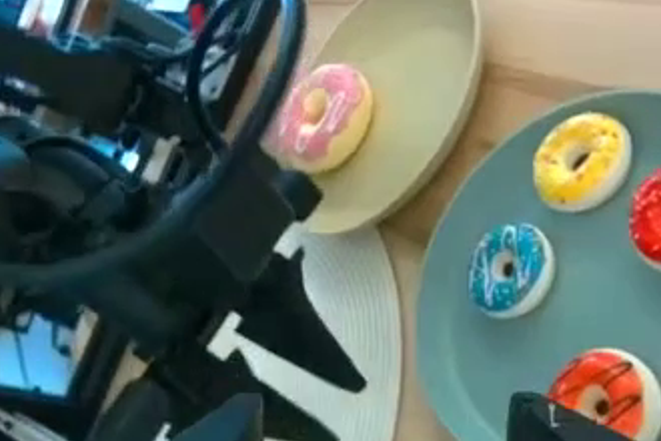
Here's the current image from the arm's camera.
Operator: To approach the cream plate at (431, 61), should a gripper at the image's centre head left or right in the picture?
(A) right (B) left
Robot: A
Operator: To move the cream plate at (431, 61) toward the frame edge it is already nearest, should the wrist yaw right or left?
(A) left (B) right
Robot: A
